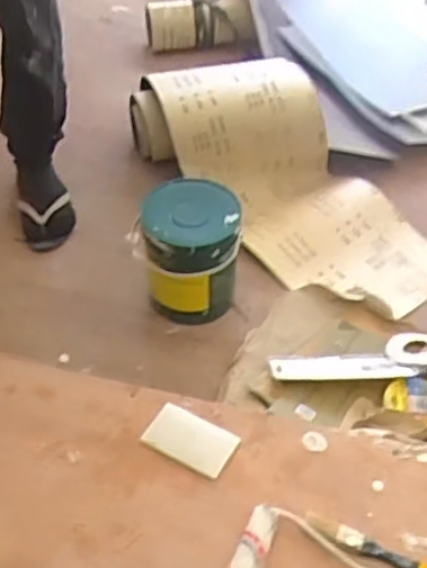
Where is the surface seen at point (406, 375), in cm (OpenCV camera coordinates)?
(32.5, 15.5, 124.1)

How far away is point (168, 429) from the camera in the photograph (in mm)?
978

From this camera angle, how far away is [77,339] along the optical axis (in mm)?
1405

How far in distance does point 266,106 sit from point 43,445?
0.857 m

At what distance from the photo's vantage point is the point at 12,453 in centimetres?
96.5

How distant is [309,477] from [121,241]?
0.725m

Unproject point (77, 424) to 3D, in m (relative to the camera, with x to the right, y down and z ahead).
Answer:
(-0.187, 0.194, 0.999)

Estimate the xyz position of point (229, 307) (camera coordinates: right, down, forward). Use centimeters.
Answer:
(2.9, 4.5, 137.6)

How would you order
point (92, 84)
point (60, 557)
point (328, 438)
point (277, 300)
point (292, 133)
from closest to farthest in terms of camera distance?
point (60, 557), point (328, 438), point (277, 300), point (292, 133), point (92, 84)

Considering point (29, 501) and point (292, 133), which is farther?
point (292, 133)

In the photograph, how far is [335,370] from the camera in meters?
1.253

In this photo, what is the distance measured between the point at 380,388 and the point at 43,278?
68.2 centimetres

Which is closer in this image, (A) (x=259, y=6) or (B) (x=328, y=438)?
(B) (x=328, y=438)

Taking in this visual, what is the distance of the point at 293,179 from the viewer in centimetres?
164.4

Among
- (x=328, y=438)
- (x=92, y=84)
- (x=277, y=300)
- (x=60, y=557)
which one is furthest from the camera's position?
(x=92, y=84)

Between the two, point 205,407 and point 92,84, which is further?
point 92,84

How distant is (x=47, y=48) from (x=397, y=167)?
78.6 centimetres

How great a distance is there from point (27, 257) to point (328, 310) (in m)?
0.617

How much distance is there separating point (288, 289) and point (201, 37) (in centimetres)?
92.3

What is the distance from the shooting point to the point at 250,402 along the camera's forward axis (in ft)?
3.964

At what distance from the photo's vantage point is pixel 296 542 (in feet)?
2.846

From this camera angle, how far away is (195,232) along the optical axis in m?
1.234

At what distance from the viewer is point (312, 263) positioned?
4.779 feet
